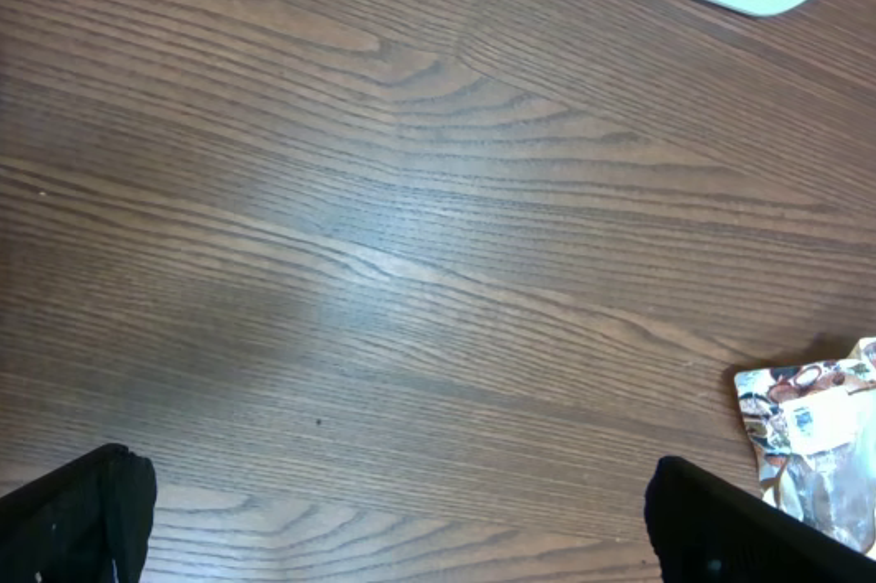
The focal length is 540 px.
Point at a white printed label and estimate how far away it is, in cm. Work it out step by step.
Position in the image: (822, 412)
Edge pixels: (813, 394), (828, 448)
Size in pixels = √((828 − 813)² + (448 − 394)²) = 56 px
Actual size ≈ 4.1 cm
Distance = focal length × actual size / size in pixels = 540 × 4.1 / 56 = 39.5 cm
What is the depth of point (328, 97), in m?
0.313
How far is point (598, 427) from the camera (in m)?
0.375
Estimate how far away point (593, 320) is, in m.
0.367
